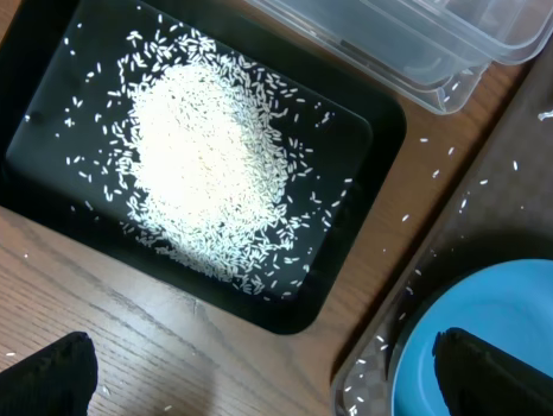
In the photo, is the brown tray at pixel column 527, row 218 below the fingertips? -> no
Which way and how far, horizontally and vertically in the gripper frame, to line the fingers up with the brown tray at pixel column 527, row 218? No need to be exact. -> 22 centimetres right; 7 centimetres down
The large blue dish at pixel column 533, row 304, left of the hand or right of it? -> right
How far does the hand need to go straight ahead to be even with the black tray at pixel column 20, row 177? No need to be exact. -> ~20 centimetres
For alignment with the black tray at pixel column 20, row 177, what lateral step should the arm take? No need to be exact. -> 18 centimetres left
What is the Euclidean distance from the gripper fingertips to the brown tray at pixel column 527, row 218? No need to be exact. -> ~32 centimetres
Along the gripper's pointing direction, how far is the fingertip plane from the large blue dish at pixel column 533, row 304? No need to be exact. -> ~18 centimetres
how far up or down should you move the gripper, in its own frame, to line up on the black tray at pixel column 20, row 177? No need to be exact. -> 3 centimetres down
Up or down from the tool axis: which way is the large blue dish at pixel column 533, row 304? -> down
